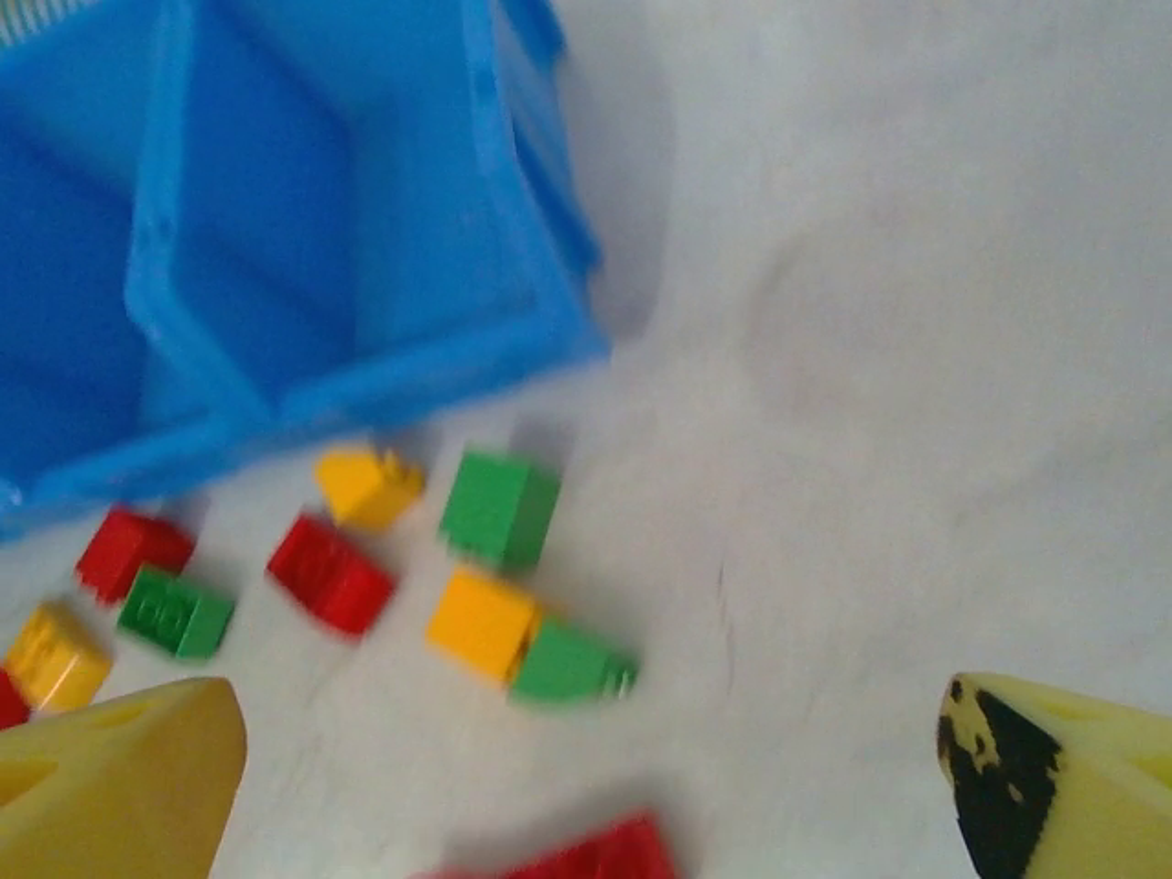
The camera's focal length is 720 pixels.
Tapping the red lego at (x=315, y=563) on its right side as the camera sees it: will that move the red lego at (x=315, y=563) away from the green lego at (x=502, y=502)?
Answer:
yes
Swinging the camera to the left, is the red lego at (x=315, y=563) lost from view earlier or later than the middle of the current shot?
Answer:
later
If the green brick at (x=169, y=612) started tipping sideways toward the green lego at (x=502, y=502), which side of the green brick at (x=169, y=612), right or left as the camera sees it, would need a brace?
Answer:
right
